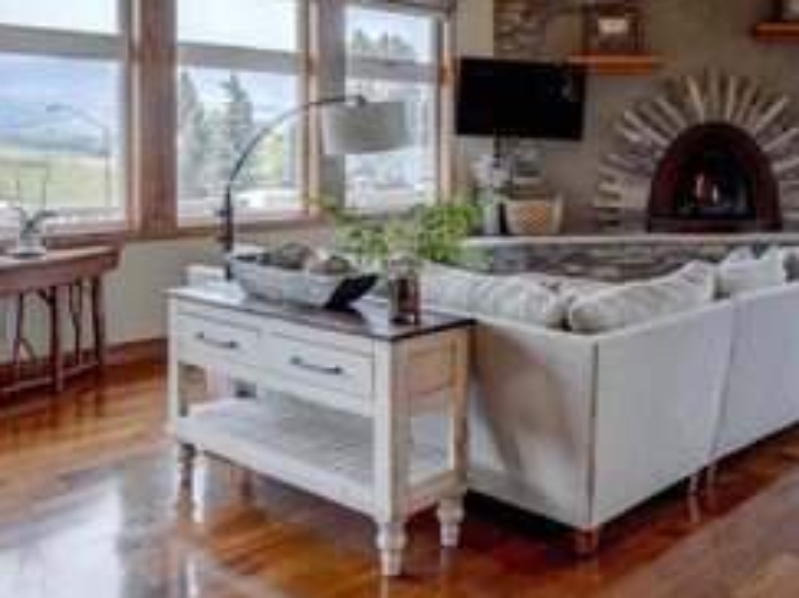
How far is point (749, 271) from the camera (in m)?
3.611
